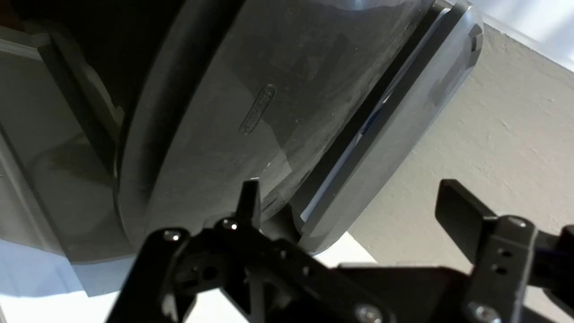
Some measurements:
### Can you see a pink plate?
Nope.

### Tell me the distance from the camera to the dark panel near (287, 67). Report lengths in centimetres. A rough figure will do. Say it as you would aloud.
Twenty-two centimetres.

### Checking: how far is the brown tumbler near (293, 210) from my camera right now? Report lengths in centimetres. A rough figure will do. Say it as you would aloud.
Can't see any brown tumbler.

